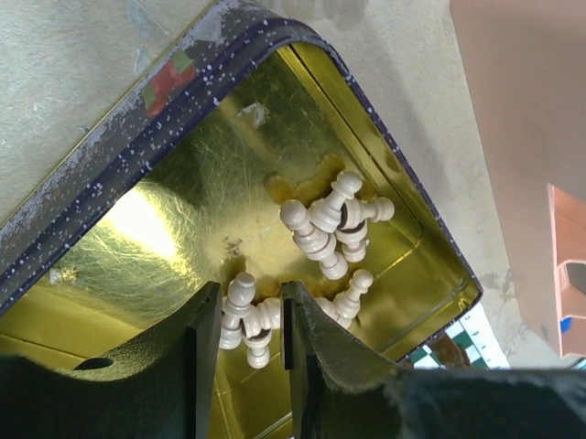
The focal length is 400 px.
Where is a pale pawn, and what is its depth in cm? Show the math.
Location: (326, 208)
Opposite edges: (318, 226), (350, 171)
Size in the image = √((350 - 318)² + (226 - 171)²) = 64 px
Physical size ≈ 2.7 cm
Depth = focal length × physical size / size in the image = 400 × 2.7 / 64 = 16.9 cm
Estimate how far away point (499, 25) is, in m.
0.136
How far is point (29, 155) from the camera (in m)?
0.134
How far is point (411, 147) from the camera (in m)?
0.190
